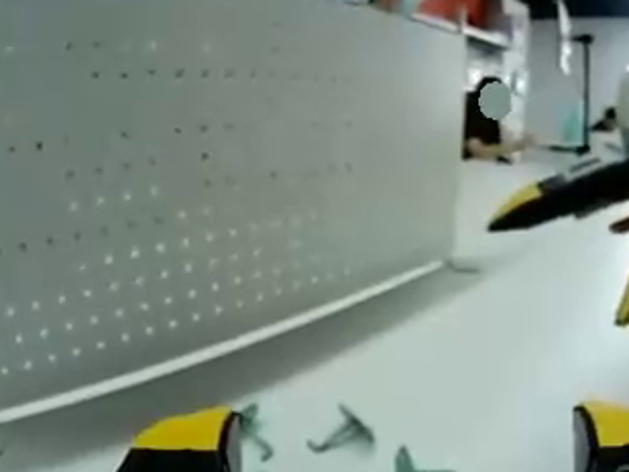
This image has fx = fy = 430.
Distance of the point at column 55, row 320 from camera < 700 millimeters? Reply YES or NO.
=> YES.
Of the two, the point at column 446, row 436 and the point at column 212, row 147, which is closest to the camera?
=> Going with the point at column 446, row 436.
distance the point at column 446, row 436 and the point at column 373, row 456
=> Straight line: 62 millimeters.
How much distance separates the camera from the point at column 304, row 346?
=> That's 457 millimeters.
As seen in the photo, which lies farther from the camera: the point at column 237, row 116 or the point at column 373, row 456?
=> It's the point at column 237, row 116.
